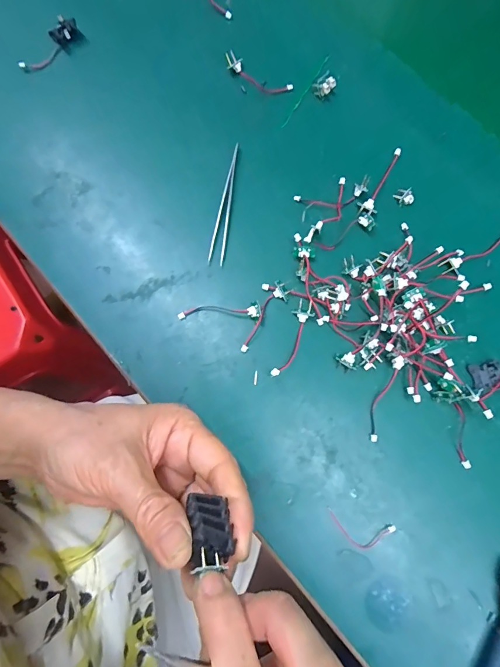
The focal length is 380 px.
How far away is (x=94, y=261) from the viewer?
0.962 feet

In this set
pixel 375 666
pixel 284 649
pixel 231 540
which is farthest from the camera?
pixel 375 666

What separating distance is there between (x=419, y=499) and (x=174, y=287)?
0.228 meters

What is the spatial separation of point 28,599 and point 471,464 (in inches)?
12.20

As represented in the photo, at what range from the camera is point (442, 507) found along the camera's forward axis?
0.251 metres

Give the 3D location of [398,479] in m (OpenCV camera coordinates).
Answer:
(0.100, 0.099, 0.254)

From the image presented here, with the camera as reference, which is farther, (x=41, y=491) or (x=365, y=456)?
(x=41, y=491)

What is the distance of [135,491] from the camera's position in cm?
18.4

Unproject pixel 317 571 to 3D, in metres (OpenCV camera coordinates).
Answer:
(0.044, 0.154, 0.243)

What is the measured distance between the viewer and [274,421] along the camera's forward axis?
0.861 ft

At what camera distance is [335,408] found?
0.262 meters

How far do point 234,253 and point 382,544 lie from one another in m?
0.226

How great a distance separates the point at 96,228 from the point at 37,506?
23.3cm

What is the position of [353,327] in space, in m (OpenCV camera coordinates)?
(0.075, -0.004, 0.272)

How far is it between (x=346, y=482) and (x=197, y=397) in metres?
0.117

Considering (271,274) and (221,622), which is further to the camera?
(271,274)

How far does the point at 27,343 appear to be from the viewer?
58.3 cm

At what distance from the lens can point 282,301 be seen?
0.280 meters

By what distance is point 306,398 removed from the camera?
0.265 m

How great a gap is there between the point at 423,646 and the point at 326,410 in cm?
15.2

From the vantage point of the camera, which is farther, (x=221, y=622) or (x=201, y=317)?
(x=201, y=317)

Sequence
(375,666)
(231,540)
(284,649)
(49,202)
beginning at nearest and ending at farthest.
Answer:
(284,649), (231,540), (375,666), (49,202)

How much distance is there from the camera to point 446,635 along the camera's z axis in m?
0.232
